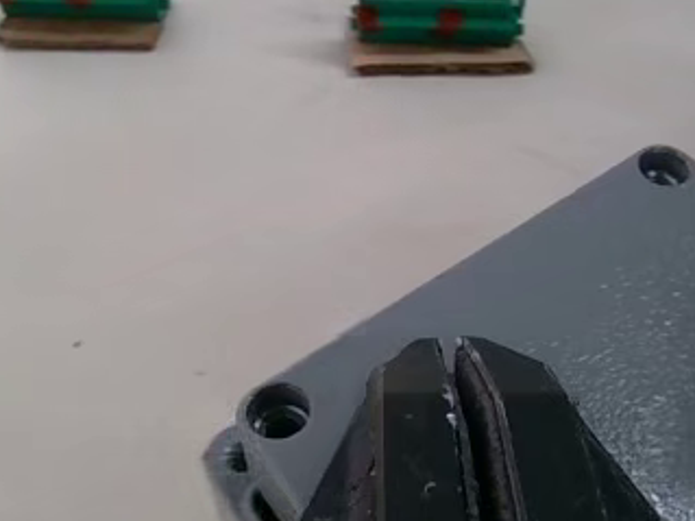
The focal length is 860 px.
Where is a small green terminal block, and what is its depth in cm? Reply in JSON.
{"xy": [412, 16], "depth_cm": 23.7}
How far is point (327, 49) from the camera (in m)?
0.244
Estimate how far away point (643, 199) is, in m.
0.126
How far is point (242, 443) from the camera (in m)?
0.105
